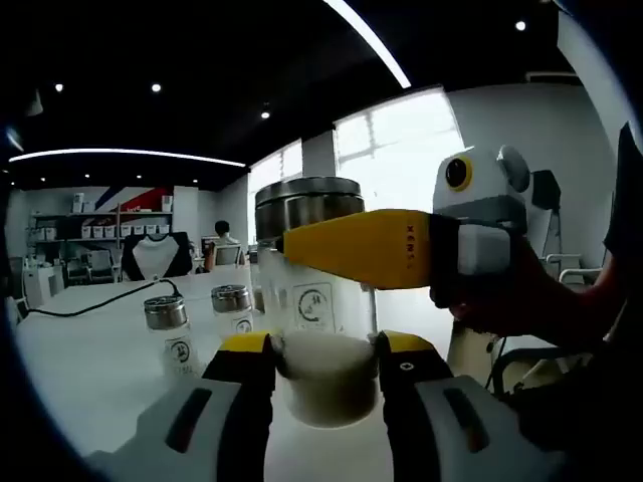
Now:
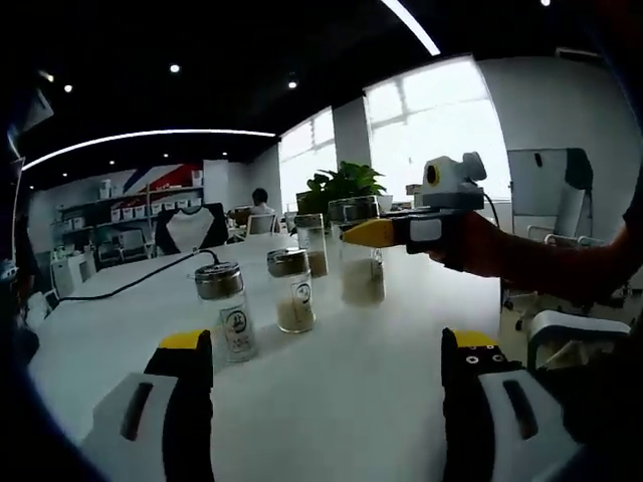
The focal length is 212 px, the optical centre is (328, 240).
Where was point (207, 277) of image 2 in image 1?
[154, 308]
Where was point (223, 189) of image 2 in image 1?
[191, 217]
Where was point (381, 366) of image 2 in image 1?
hidden
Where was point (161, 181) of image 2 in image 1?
[132, 202]
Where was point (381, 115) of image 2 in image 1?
[349, 149]
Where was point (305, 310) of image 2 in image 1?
hidden
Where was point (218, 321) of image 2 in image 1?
[165, 350]
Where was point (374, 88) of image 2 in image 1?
[344, 122]
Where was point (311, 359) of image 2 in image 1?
hidden
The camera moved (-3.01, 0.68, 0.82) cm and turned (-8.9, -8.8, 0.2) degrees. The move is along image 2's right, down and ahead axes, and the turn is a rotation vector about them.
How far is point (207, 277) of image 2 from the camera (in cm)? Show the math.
Match in image 1: (154, 308)
Lens distortion: too large to triangulate
Depth by eye ≈ 14.9 cm
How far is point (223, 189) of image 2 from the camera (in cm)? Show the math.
Match in image 1: (191, 217)
Lens distortion: too large to triangulate
Depth by eye ≈ 459.4 cm
